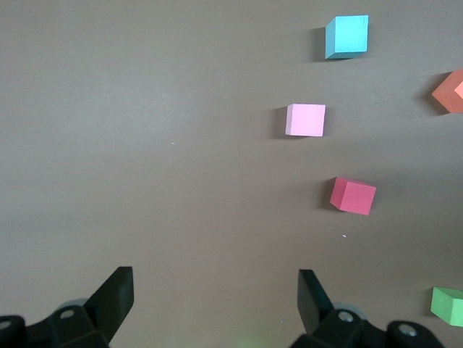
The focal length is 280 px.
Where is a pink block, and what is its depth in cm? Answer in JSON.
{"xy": [306, 117], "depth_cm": 53.4}
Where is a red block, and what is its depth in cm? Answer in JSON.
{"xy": [449, 93], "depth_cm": 52.8}
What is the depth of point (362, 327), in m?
0.100
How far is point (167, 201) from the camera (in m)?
0.626
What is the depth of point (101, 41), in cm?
56.5
